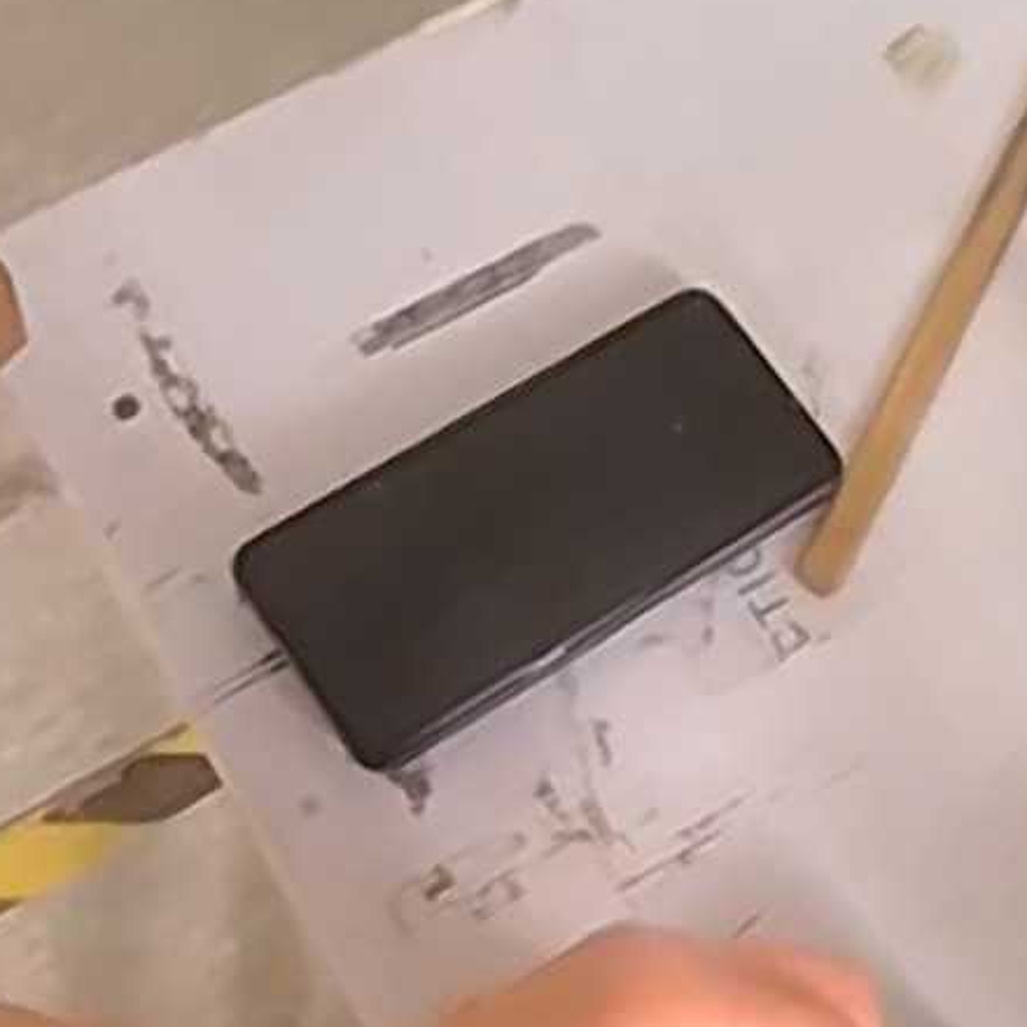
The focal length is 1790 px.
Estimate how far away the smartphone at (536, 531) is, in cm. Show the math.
Opposite edges: (297, 671), (778, 372)
Actual span parallel to the image plane ≈ 16.4 cm
Span in pixels = √((778 - 297)² + (671 - 372)²) = 566 px
Depth = focal length · actual span / span in pixels = 1790 · 16.4 / 566 = 51.9 cm
